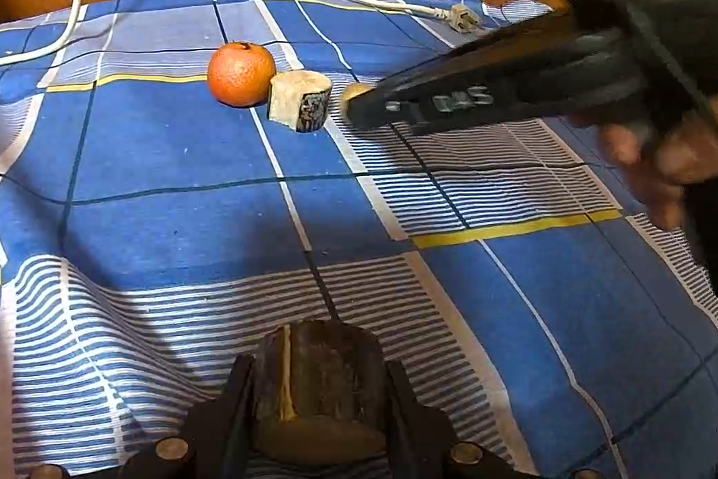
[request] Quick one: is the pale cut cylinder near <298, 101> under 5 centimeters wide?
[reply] yes
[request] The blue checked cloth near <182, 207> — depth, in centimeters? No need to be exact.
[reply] 16 centimeters
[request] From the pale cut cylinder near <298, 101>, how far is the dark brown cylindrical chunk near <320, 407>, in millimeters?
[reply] 159 millimeters
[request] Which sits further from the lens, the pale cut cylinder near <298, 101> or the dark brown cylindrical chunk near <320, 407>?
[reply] the pale cut cylinder
